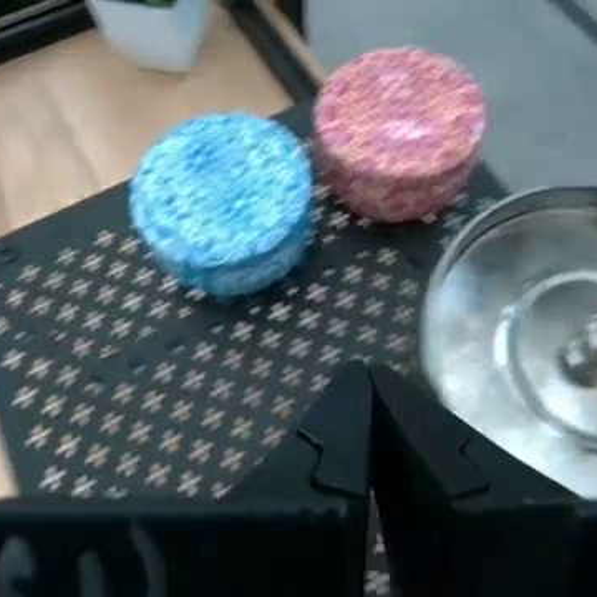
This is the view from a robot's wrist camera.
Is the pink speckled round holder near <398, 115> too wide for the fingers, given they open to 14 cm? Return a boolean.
False

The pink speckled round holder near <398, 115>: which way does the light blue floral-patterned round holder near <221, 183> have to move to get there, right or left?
Right.

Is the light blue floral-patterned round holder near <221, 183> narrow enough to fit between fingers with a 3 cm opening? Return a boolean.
False

